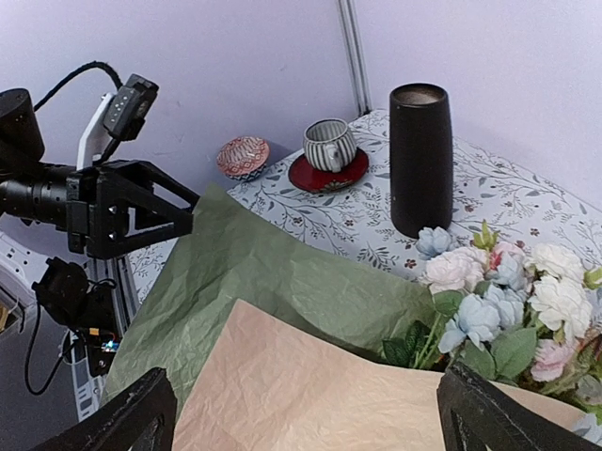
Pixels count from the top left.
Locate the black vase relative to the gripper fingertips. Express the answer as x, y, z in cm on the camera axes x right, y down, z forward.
(13.7, -14.3, 25.7)
